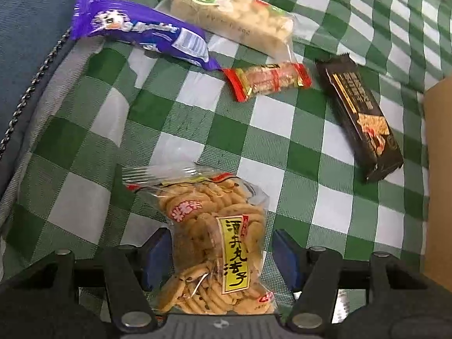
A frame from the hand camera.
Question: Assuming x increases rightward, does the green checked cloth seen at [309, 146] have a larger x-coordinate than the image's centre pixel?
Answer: Yes.

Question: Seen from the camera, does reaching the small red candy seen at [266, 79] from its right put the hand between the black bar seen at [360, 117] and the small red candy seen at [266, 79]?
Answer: Yes.

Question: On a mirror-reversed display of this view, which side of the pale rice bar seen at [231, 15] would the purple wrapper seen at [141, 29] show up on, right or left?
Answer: Right.

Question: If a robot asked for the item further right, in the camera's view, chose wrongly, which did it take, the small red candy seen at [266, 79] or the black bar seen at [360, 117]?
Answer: The small red candy.

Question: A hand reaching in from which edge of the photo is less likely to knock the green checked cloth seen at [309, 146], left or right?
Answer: Left.

